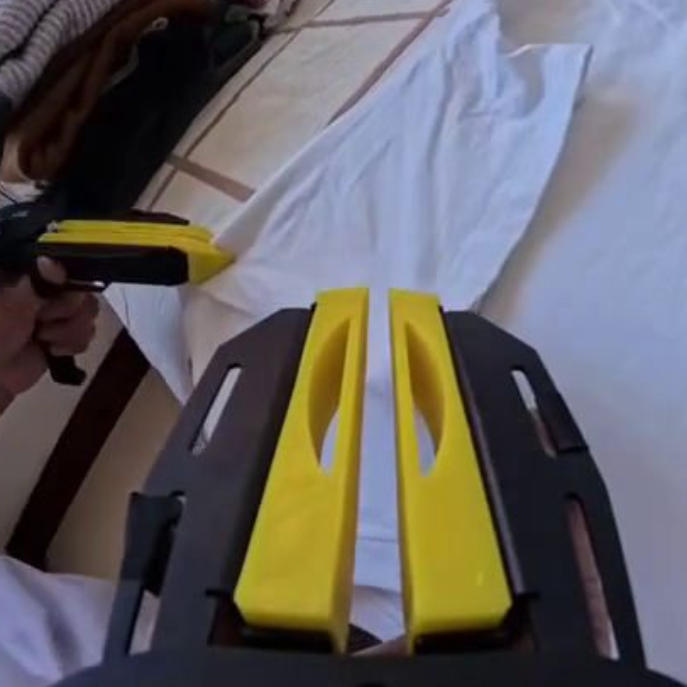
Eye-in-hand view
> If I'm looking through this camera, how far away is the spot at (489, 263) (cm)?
20.9 centimeters.
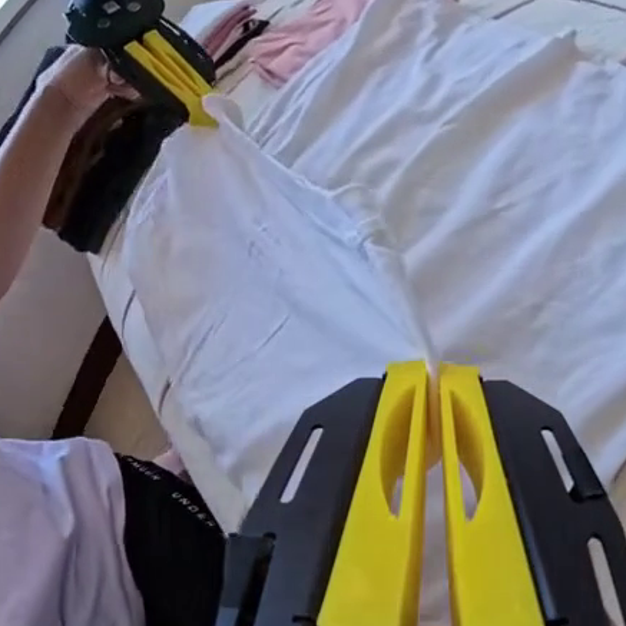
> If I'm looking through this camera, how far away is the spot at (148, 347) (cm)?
52.7 centimeters.
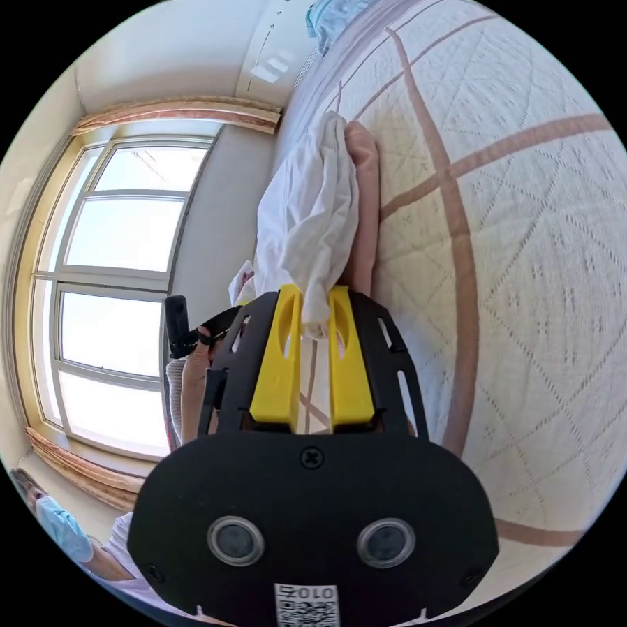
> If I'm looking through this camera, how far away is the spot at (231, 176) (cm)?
120.0 centimeters.
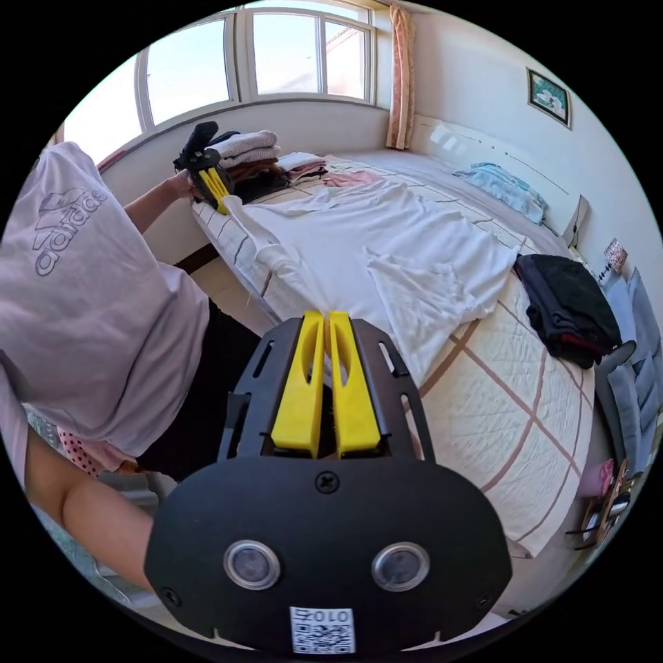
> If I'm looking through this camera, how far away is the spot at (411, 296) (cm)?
36.3 centimeters.
